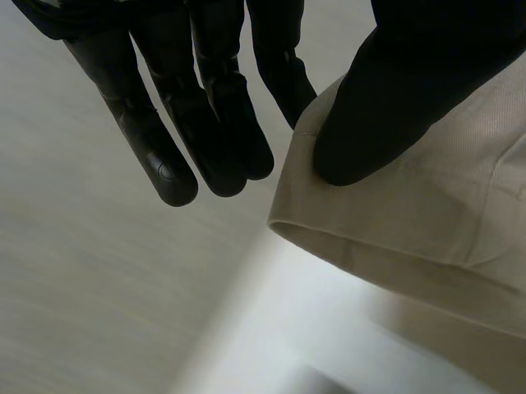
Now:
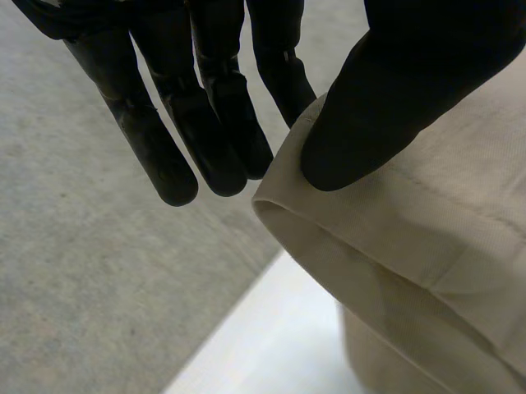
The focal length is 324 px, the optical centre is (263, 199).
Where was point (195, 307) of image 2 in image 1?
[232, 248]
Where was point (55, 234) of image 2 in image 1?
[110, 211]
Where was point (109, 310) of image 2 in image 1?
[167, 262]
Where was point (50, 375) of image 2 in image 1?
[137, 315]
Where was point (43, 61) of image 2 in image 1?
[57, 62]
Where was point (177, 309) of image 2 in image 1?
[219, 252]
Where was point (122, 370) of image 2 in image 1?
[187, 304]
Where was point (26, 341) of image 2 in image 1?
[112, 294]
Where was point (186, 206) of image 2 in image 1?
hidden
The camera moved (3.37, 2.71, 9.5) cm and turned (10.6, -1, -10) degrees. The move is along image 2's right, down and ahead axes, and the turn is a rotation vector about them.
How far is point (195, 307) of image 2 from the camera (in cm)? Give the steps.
In image 1: (232, 248)
Lens distortion: small
With the camera's turn undone = (232, 248) rotated by (-10.6, 1, 10) degrees = (223, 305)
Parallax in x = 223 - 195 = 28 px
Pixels from centre = 223 - 263 = -40 px
Depth = (focal length × move right - pixels from centre × move ahead) / parallax = (324 × 3.37 - (-40) × 9.5) / 28 = (1091.88 - (-380)) / 28 = 1471.88 / 28 = 52.6 cm
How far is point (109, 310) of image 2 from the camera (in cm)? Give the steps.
In image 1: (167, 262)
Lens distortion: small
With the camera's turn undone = (167, 262) rotated by (-10.6, 1, 10) degrees = (153, 308)
Parallax in x = 153 - 109 = 44 px
Pixels from centre = 153 - 263 = -110 px
Depth = (focal length × move right - pixels from centre × move ahead) / parallax = (324 × 3.37 - (-110) × 9.5) / 44 = (1091.88 - (-1045)) / 44 = 2136.88 / 44 = 48.6 cm
